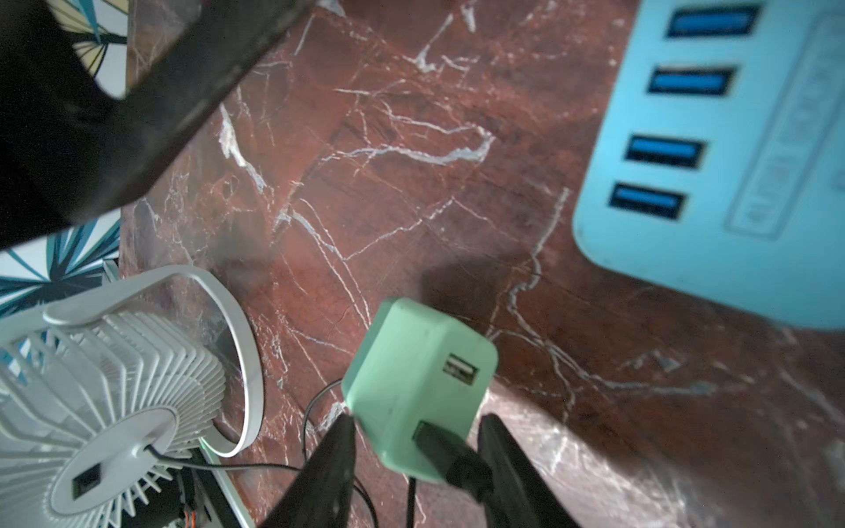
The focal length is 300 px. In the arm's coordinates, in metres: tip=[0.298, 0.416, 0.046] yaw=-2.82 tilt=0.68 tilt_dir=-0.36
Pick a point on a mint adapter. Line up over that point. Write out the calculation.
Mint adapter: at (415, 384)
Going straight down, the gripper lands at: (417, 430)
Offset right in the image: about 0.004 m
Offset up in the image: about 0.018 m
Image right, in the arm's axes = (cos(yaw), sin(yaw)) = (cos(-2.82), sin(-2.82)) = (-0.949, -0.316)
Image up, in the arm's axes = (-sin(yaw), cos(yaw)) = (0.316, -0.949)
Move = offset right * image right + offset up * image up = 0.004 * (-0.949, -0.316) + 0.018 * (0.316, -0.949) = (0.002, -0.018) m
Target = tip + move = (0.298, 0.416) + (0.002, -0.018) = (0.300, 0.398) m
Distance to move = sqrt(0.002^2 + (-0.018)^2) = 0.018 m
Already lined up (within 0.02 m)? 0.018 < 0.02, so yes
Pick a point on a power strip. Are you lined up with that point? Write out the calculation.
Power strip: at (732, 161)
Going straight down, the gripper lands at: (417, 430)
Offset right in the image: about 0.069 m
Offset up in the image: about 0.070 m
Image right, in the arm's axes = (cos(yaw), sin(yaw)) = (cos(-2.82), sin(-2.82)) = (-0.949, -0.316)
Image up, in the arm's axes = (-sin(yaw), cos(yaw)) = (0.316, -0.949)
Move = offset right * image right + offset up * image up = 0.069 * (-0.949, -0.316) + 0.070 * (0.316, -0.949) = (-0.043, -0.088) m
Target = tip + move = (0.298, 0.416) + (-0.043, -0.088) = (0.255, 0.328) m
Distance to move = sqrt((-0.043)^2 + (-0.088)^2) = 0.098 m
Lined up (within 0.02 m)? 0.098 >= 0.02, so no
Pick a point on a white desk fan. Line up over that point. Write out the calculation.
White desk fan: at (104, 388)
Going straight down, the gripper lands at: (417, 430)
Offset right in the image: about -0.161 m
Offset up in the image: about -0.014 m (measured in the arm's xy plane; from this camera angle, the point appears above the landing spot)
Image right, in the arm's axes = (cos(yaw), sin(yaw)) = (cos(-2.82), sin(-2.82)) = (-0.949, -0.316)
Image up, in the arm's axes = (-sin(yaw), cos(yaw)) = (0.316, -0.949)
Move = offset right * image right + offset up * image up = -0.161 * (-0.949, -0.316) + (-0.014) * (0.316, -0.949) = (0.148, 0.064) m
Target = tip + move = (0.298, 0.416) + (0.148, 0.064) = (0.446, 0.480) m
Distance to move = sqrt(0.148^2 + 0.064^2) = 0.161 m
Already lined up (within 0.02 m)? 0.161 >= 0.02, so no
